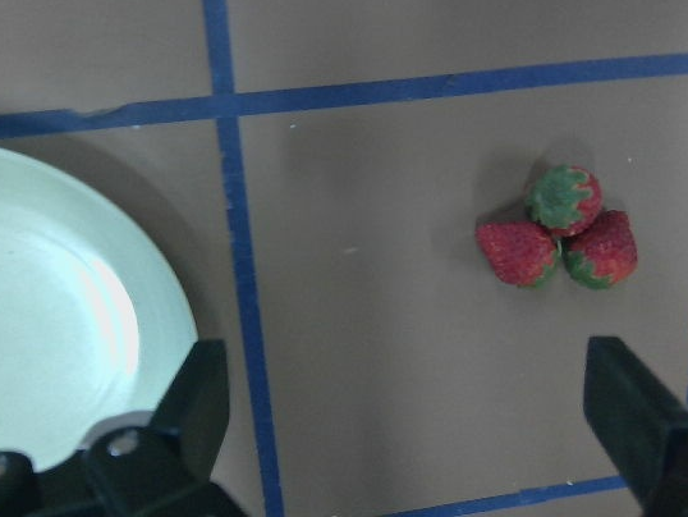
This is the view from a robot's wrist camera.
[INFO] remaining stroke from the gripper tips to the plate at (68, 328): 0.10 meters
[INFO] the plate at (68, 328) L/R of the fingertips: left
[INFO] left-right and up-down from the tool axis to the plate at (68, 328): 0.15 meters left; 0.04 meters down
